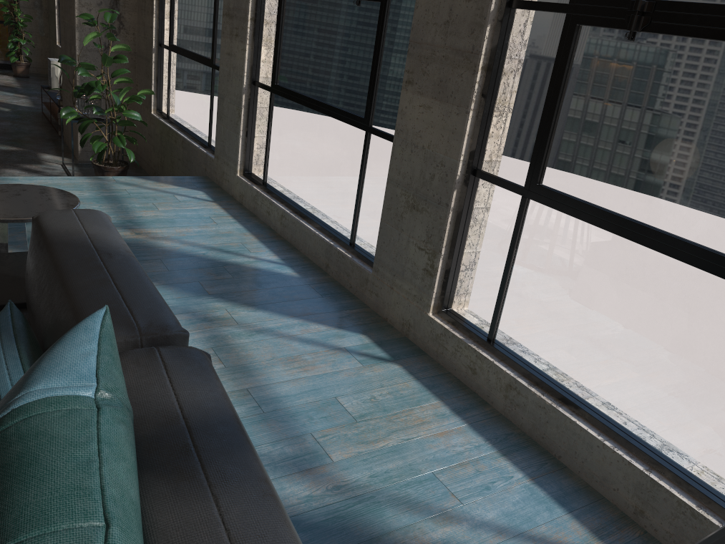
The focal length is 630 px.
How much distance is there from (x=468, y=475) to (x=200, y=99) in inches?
161

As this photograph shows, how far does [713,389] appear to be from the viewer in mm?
1792

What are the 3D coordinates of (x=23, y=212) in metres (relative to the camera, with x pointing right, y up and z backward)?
(-1.24, 0.22, -2.32)

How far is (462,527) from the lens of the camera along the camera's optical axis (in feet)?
6.00

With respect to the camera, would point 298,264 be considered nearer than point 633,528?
No

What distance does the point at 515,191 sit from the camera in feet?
7.70

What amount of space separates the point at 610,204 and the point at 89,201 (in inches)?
127

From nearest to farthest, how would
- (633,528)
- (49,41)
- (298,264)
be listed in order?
(633,528)
(298,264)
(49,41)

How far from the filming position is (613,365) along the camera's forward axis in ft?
6.76

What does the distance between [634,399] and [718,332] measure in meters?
0.36

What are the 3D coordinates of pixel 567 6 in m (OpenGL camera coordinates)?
(0.67, 0.87, -2.09)

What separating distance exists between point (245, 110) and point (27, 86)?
298 inches

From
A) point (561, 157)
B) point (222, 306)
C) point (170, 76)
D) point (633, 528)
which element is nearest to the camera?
point (633, 528)

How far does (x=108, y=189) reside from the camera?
4299mm

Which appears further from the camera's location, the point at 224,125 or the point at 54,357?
the point at 224,125

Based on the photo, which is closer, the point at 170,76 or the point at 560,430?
the point at 560,430

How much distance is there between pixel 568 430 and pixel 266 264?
6.19 ft

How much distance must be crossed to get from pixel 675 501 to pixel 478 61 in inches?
63.6

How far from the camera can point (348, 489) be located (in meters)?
1.91

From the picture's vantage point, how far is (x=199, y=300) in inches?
116

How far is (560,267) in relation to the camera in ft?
7.26

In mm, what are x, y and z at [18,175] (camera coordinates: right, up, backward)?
(-3137, 886, -5799)

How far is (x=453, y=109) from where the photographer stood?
8.21ft
